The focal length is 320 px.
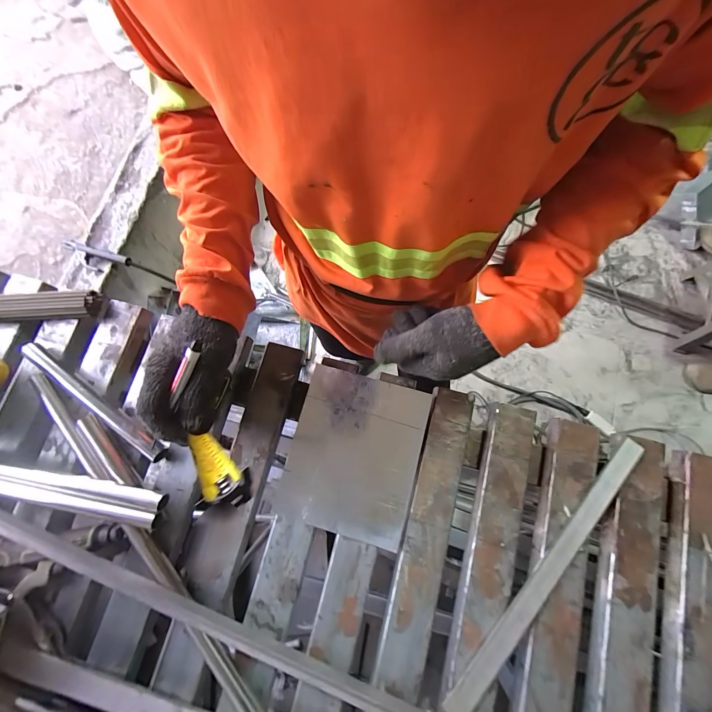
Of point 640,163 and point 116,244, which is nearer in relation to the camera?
point 640,163

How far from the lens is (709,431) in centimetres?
118.4

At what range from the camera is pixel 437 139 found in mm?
189

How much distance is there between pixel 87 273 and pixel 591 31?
4.218 ft

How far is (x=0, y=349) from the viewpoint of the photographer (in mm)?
425

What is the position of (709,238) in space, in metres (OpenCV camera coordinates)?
(1.490, -0.495, 1.340)

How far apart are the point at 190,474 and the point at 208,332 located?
188 mm

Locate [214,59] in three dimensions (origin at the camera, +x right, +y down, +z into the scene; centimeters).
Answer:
(-8.7, -18.2, 19.5)

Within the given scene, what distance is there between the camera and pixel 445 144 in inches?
7.50

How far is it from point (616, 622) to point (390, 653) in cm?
24.5

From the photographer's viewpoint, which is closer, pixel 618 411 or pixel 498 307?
pixel 498 307

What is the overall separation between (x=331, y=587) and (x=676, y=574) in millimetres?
389

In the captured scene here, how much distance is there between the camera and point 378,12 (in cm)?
14.3

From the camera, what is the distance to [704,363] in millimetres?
1257

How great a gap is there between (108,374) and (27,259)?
46.59 inches

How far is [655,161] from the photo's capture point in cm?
24.8

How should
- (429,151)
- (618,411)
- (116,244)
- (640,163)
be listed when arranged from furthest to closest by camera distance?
(618,411), (116,244), (640,163), (429,151)

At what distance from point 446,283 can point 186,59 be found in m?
0.289

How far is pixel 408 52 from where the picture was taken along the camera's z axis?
154mm

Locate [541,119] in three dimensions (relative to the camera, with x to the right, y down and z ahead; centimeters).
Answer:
(10.2, -13.0, 17.5)

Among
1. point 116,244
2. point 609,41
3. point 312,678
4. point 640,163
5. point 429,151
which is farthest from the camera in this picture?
point 116,244

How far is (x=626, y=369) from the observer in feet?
4.250

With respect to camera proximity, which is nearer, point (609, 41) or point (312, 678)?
point (609, 41)
